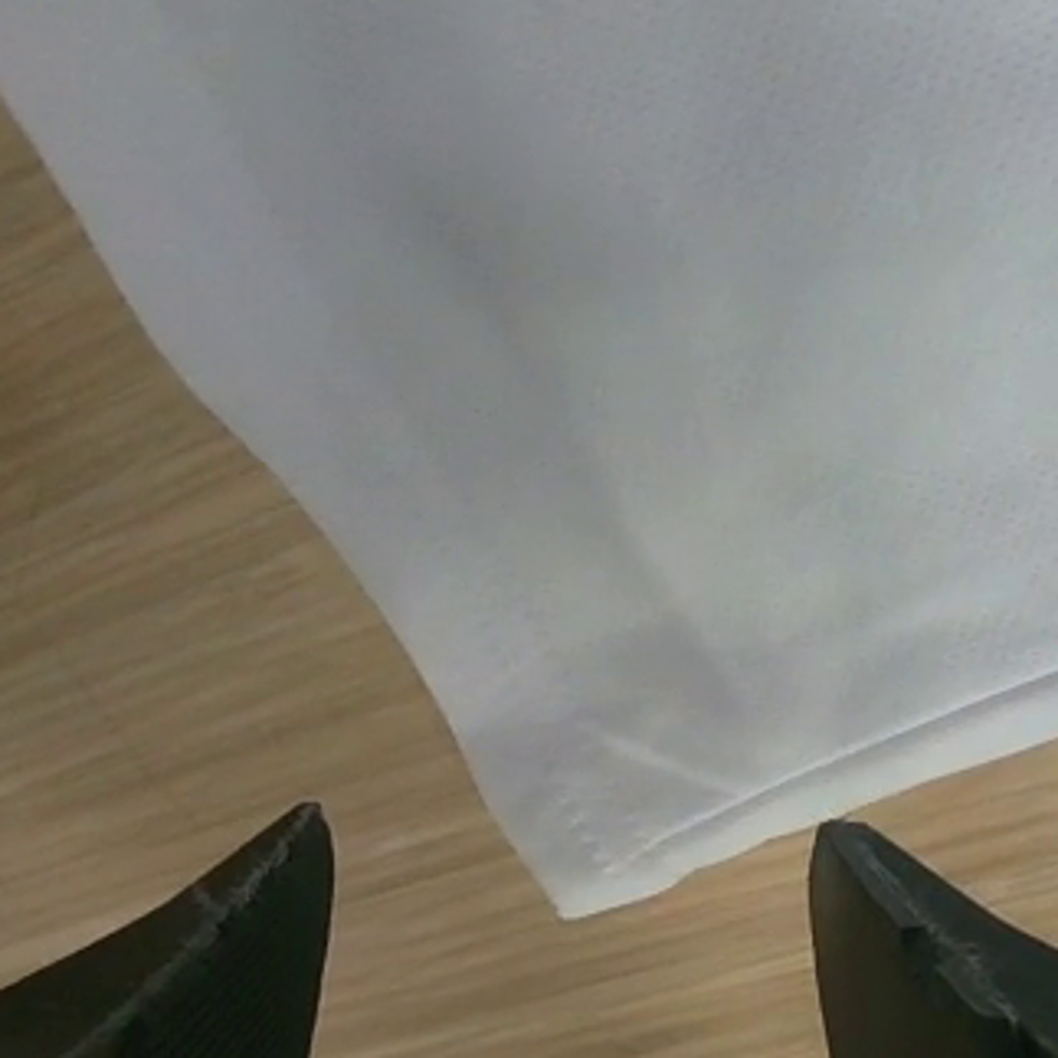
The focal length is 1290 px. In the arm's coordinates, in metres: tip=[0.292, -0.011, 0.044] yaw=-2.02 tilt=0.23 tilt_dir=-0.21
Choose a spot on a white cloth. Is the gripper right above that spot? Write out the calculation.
White cloth: pixel (856, 342)
Going straight down, the gripper lands at: (595, 660)
Gap right in the image ≈ 0.030 m
Gap up in the image ≈ 0.047 m
Image right, in the arm's axes = (cos(yaw), sin(yaw)) = (cos(-2.02), sin(-2.02)) = (-0.434, -0.901)
Image up, in the arm's axes = (-sin(yaw), cos(yaw)) = (0.901, -0.434)
Move = gap right * image right + gap up * image up = 0.030 * (-0.434, -0.901) + 0.047 * (0.901, -0.434) = (0.029, -0.047) m
New position = tip + move = (0.292, -0.011) + (0.029, -0.047) = (0.321, -0.058) m
Distance to move = sqrt(0.029^2 + (-0.047)^2) = 0.055 m
Lined up (within 0.02 m)? 0.055 >= 0.02, so no
